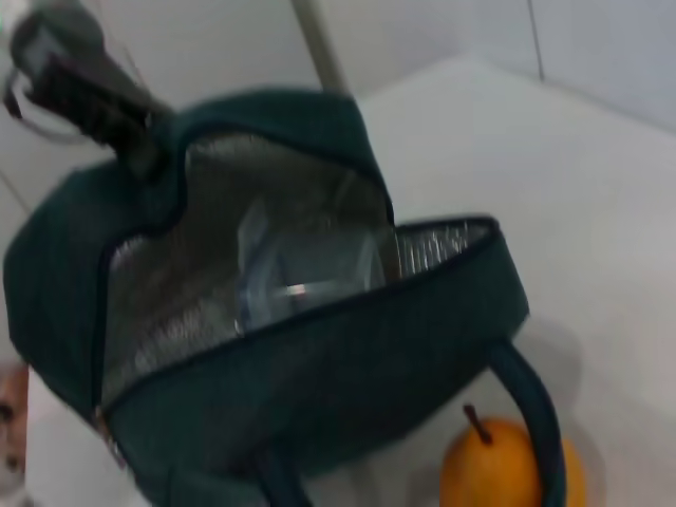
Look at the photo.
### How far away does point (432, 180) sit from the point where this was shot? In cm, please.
67.5cm

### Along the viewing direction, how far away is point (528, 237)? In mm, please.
563mm

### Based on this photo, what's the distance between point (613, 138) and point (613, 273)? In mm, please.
188mm

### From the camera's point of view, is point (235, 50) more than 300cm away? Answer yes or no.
No

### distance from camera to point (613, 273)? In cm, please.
49.6cm

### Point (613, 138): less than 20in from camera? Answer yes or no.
No

